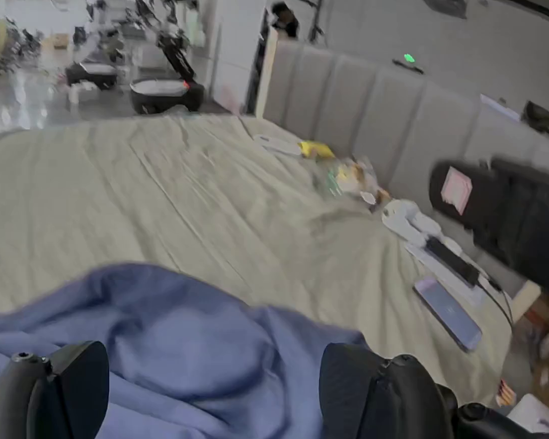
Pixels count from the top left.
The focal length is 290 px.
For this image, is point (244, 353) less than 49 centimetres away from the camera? yes
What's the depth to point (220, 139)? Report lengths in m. about 0.840 metres
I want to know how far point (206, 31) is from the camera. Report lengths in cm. about 319.7 centimetres
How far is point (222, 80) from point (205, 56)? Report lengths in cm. about 66.3 centimetres
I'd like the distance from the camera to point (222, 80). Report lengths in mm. about 3065 millimetres
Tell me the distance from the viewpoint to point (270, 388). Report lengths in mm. about 253 millimetres
